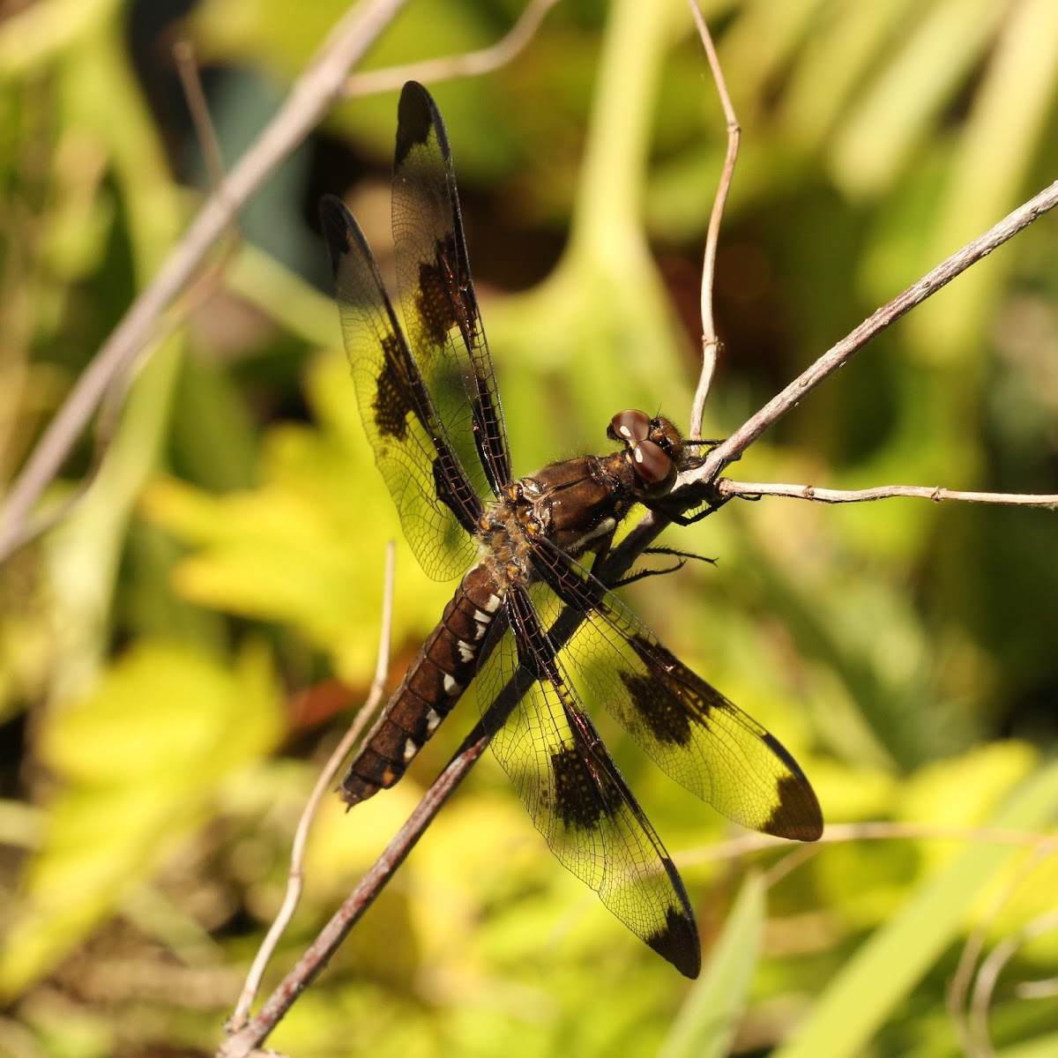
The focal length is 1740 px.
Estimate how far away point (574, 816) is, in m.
0.140
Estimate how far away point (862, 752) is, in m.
0.198
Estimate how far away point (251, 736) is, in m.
0.174
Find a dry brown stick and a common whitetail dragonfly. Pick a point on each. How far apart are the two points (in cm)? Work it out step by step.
Dry brown stick: at (316, 799), depth ~ 13.2 cm
Common whitetail dragonfly: at (530, 570), depth ~ 14.6 cm
Difference across the image ~ 2.3 cm
Depth difference = 14.6 - 13.2 = 1.4 cm
Straight-line distance = sqrt(difference across the image**2 + depth difference**2) = sqrt(2.3**2 + 1.4**2) = 2.7 cm
